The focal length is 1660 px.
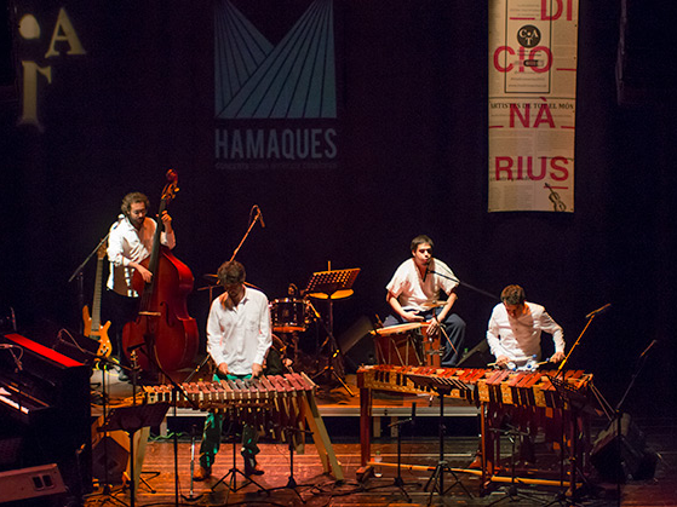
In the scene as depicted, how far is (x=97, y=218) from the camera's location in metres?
17.4

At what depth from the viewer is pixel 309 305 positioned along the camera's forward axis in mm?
15602

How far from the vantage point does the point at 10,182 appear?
16.9 meters

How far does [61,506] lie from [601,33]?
8199 millimetres

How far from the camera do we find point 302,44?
16.8 metres

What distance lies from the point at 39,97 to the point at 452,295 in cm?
473

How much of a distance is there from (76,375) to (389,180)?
6506 mm

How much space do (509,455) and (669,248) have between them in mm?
3739

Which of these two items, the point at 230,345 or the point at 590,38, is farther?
the point at 590,38

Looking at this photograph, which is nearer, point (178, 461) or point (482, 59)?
point (178, 461)

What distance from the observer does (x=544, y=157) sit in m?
16.7

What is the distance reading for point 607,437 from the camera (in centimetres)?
1239

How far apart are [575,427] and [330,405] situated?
11.4ft

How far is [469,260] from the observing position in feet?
56.6

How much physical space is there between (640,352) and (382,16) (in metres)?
4.32

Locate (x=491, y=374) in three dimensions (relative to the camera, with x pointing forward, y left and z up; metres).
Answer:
(12.20, -1.12, -0.89)

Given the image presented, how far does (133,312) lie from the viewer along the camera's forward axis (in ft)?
49.8

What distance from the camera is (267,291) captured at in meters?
17.5

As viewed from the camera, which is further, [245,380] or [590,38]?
[590,38]

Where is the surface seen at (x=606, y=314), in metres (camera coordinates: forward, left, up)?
(17.12, -2.76, -0.62)

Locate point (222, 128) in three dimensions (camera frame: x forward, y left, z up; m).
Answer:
(17.14, 1.20, 1.29)
